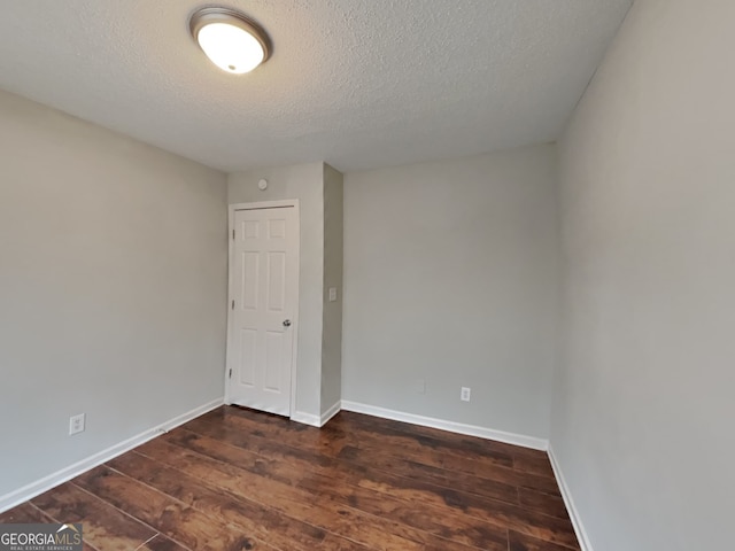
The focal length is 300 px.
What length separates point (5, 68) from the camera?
59.1 inches

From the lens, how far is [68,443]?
197 centimetres

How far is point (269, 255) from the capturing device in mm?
2941

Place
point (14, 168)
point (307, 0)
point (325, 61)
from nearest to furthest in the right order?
point (307, 0) < point (325, 61) < point (14, 168)

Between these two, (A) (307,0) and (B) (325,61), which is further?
(B) (325,61)

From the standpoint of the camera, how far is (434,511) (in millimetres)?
1743

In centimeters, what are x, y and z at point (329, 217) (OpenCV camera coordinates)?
(-36, -54, 277)

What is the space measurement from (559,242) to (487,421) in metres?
1.57

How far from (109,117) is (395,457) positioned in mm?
3101

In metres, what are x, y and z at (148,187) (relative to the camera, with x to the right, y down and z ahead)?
(-1.77, -0.71, 2.41)

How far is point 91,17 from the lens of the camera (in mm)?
1187

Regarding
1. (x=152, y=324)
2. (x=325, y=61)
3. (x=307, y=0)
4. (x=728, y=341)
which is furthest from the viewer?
(x=152, y=324)

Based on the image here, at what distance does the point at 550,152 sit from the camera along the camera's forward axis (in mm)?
2309

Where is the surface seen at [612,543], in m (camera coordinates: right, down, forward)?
(0.99, 1.09, 1.21)

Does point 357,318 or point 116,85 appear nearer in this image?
point 116,85

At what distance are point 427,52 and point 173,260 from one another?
250cm

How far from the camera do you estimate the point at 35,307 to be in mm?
1812

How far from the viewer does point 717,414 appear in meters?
0.69

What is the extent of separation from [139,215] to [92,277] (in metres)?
0.57

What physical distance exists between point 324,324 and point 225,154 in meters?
1.72

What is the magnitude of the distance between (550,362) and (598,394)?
1.00 m

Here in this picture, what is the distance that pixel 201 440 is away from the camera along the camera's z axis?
2.45 meters
